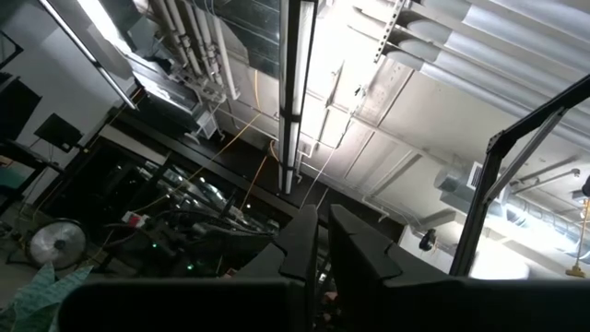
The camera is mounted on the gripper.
**Tell me which of the spot at (429, 307) and the spot at (44, 66) sits nearer to the lens.**
spot at (429, 307)

**How far apart are the spot at (44, 66) and the spot at (409, 262) in real space, point to point, in m? Just the number.**
4.60

**Work out how far the spot at (409, 262) is from the camera's viewpoint. Give it in m. Just the number.**
0.06

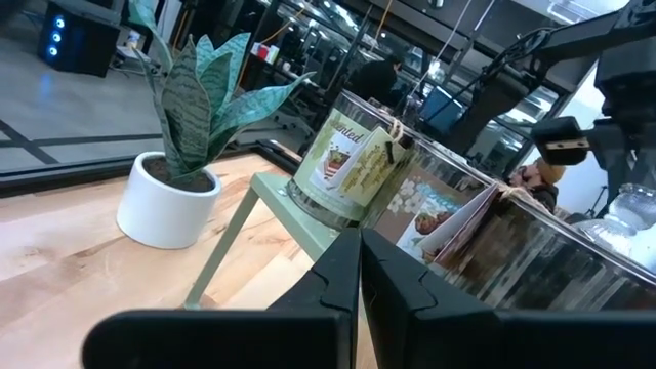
**Tell me which of the spot at (308, 203) and the spot at (316, 57) sits nearer to the lens.**
spot at (308, 203)

**How far apart are the spot at (403, 138) and the spot at (405, 33) in real space, point to point, in m? Just the number.**
3.92

**Work out how far the spot at (234, 51) is from the camera's viewpoint. Give it in m. Just the number.**
0.32

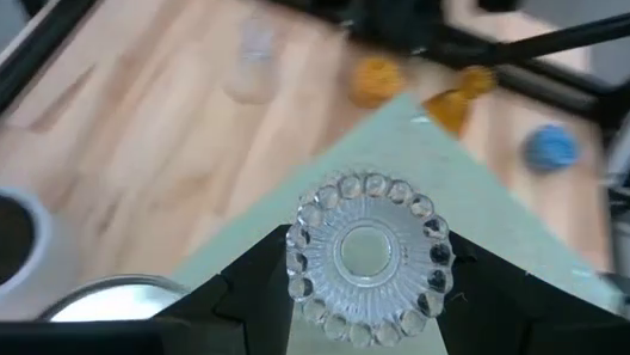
**Tell me which of the spot at (413, 151) and the spot at (627, 283) sits nearer to the lens.**
spot at (413, 151)

**How far apart are the spot at (76, 6) and the spot at (72, 191) in real space, point to point, in m? Just the number.**
0.26

**Work out how far the spot at (72, 191) is from the camera's viewpoint. Give it in m. Just the number.**
0.40

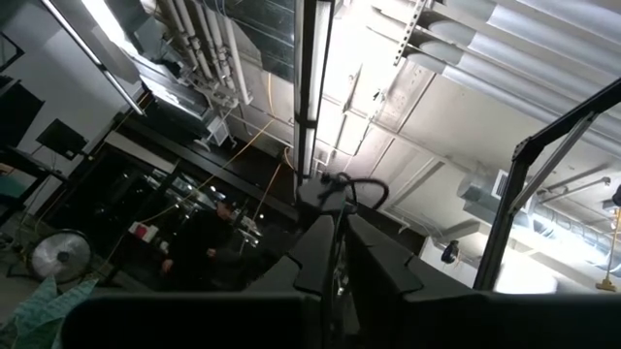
**Tell me which of the spot at (316, 98) and the spot at (266, 76) sits nearer to the lens.**
spot at (316, 98)

**How far apart are the spot at (564, 41) and the spot at (266, 76) in real space, point to point, in m? Just the number.**
2.34

**Work out how far the spot at (54, 67) is from the camera's viewpoint. Give it in m. Just the number.**
3.45

